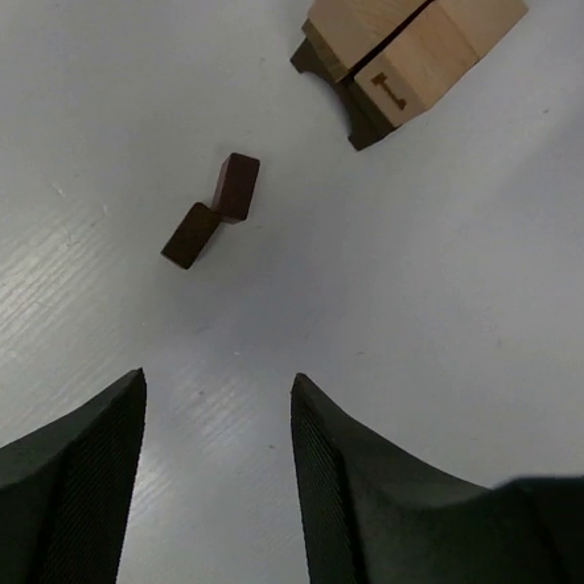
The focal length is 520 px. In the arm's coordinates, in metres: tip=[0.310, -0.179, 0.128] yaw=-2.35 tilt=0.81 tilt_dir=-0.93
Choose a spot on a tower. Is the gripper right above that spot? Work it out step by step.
Tower: pixel (408, 56)
Where the gripper would land: (188, 333)
Gap right in the image ≈ 0.081 m
Gap up in the image ≈ 0.117 m
Image right, in the arm's axes = (cos(yaw), sin(yaw)) = (cos(-2.35), sin(-2.35)) = (-0.703, -0.711)
Image up, in the arm's axes = (-sin(yaw), cos(yaw)) = (0.711, -0.703)
Move = gap right × image right + gap up × image up = 0.081 × (-0.703, -0.711) + 0.117 × (0.711, -0.703) = (0.026, -0.140) m
Goal = tip + move = (0.310, -0.179) + (0.026, -0.140) = (0.336, -0.319) m
Distance to move = √(0.026² + (-0.140)²) = 0.142 m
Lined up (within 0.02 m)? 0.142 ≥ 0.02, so no
